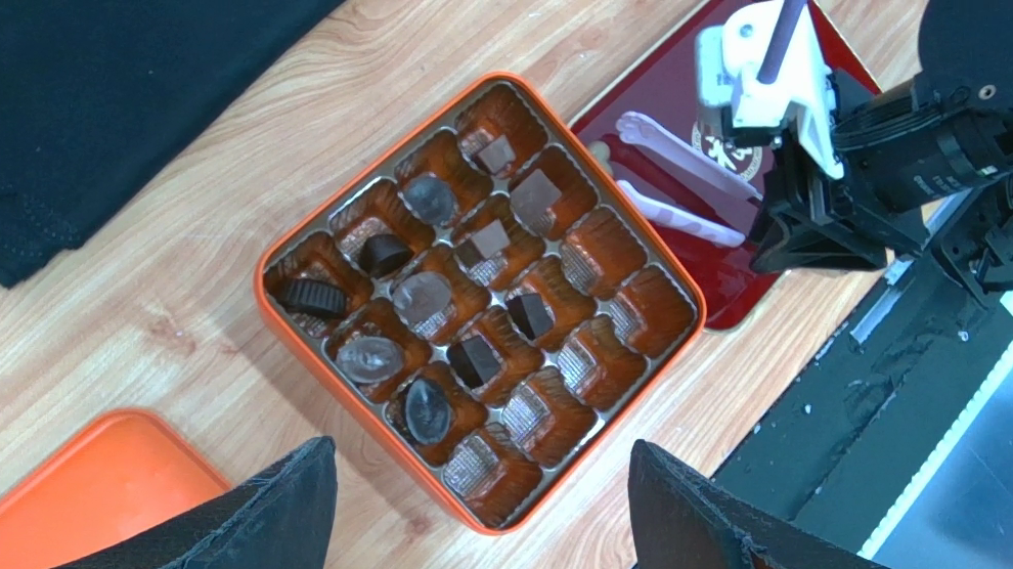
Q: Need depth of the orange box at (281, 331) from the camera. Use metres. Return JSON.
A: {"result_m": 0.316}
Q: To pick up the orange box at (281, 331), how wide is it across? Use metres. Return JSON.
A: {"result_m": 0.188}
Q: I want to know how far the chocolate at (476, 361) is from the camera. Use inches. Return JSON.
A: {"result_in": 14.2}
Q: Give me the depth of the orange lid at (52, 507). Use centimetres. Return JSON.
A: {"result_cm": 32.5}
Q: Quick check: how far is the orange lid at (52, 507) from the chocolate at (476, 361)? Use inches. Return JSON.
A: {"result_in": 8.8}
